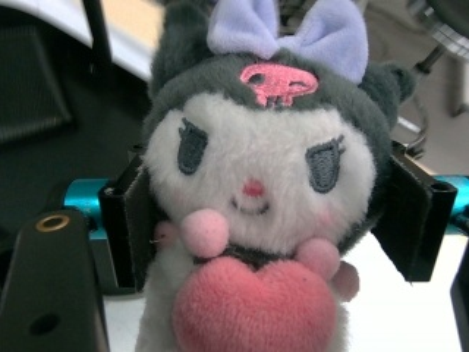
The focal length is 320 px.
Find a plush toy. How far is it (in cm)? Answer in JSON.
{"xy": [270, 121], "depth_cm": 7.6}
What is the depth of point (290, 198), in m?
0.075
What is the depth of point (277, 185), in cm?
7.4
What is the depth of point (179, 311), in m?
0.064
